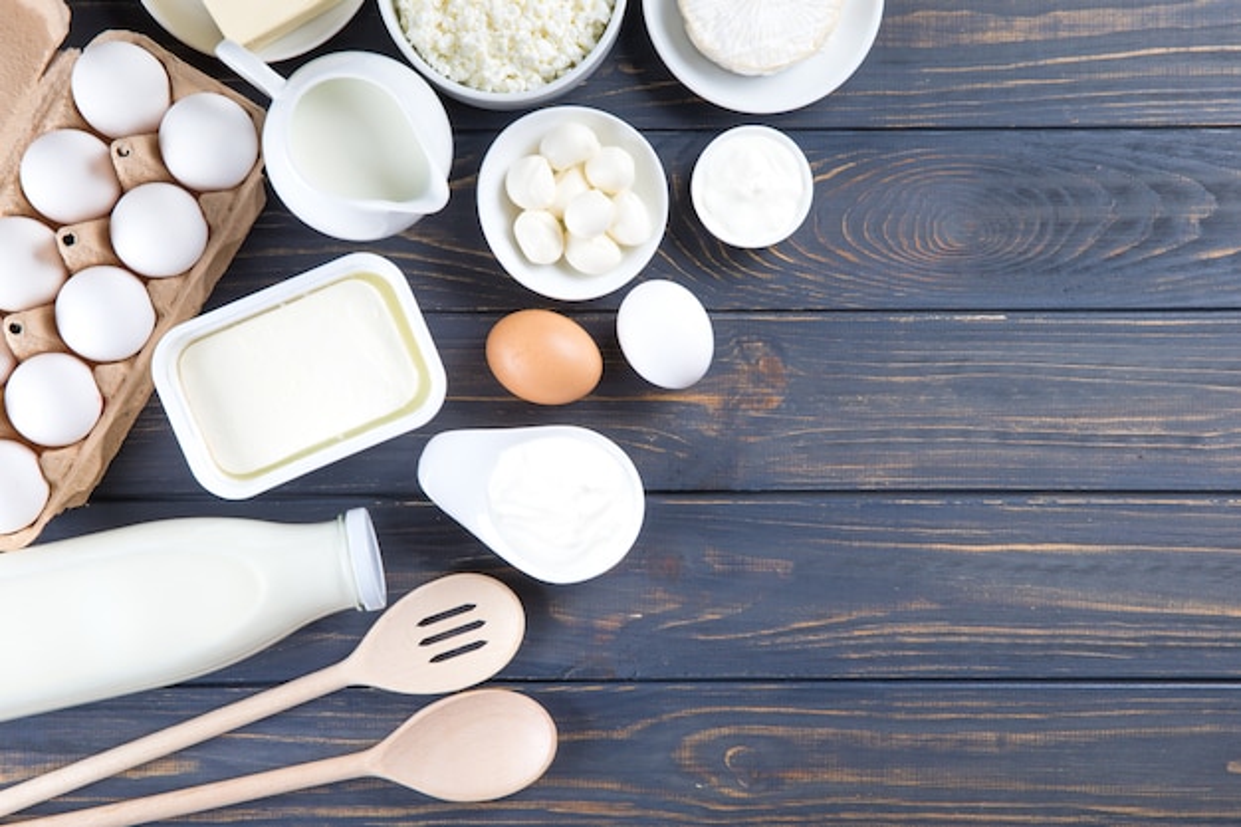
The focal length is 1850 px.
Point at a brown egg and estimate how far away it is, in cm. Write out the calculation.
Pixel: (544, 357)
Edge pixels: (488, 336), (599, 377)
Size in pixels = √((599 - 488)² + (377 - 336)²) = 118 px
Physical size ≈ 5.8 cm
Depth = focal length · physical size / size in pixels = 1850 · 5.8 / 118 = 90.9 cm
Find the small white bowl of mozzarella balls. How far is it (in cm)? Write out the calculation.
Pixel: (571, 203)
Edge pixels: (522, 118), (621, 286)
Size in pixels = √((621 - 522)² + (286 - 118)²) = 195 px
Physical size ≈ 9.7 cm
Depth = focal length · physical size / size in pixels = 1850 · 9.7 / 195 = 92.0 cm
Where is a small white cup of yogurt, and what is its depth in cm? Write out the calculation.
Pixel: (752, 187)
Edge pixels: (700, 219), (803, 153)
Size in pixels = √((803 - 700)² + (219 - 153)²) = 122 px
Physical size ≈ 6.2 cm
Depth = focal length · physical size / size in pixels = 1850 · 6.2 / 122 = 94.0 cm
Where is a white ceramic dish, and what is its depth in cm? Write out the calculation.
Pixel: (298, 375)
Edge pixels: (173, 427), (425, 324)
Size in pixels = √((425 - 173)² + (427 - 324)²) = 272 px
Physical size ≈ 13.2 cm
Depth = focal length · physical size / size in pixels = 1850 · 13.2 / 272 = 89.8 cm
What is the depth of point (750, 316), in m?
0.961
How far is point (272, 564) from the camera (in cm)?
90.5
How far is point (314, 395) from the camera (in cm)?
89.7
